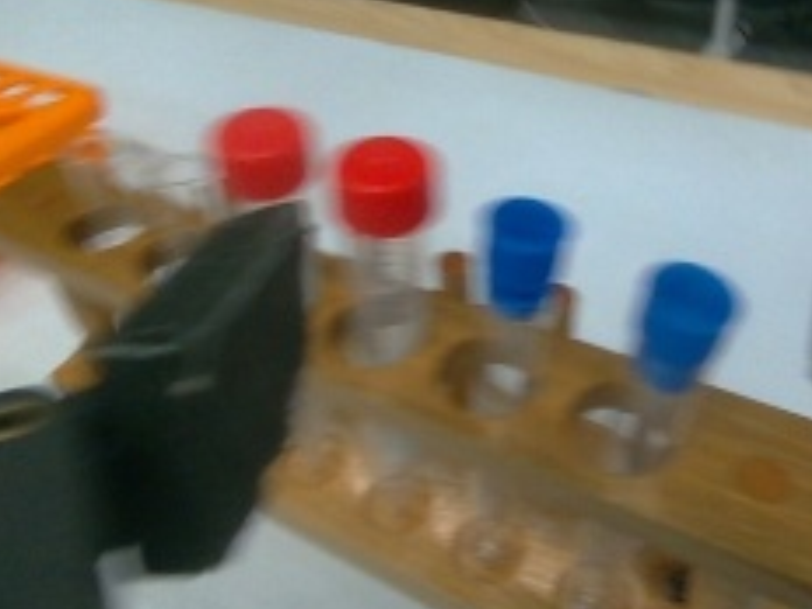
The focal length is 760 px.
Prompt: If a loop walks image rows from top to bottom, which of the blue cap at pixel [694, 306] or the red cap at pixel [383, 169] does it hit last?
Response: the blue cap

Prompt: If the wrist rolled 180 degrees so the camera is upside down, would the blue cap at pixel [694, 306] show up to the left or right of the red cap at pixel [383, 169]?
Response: left

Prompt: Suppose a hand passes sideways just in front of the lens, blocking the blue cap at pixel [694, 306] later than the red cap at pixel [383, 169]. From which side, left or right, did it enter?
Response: left

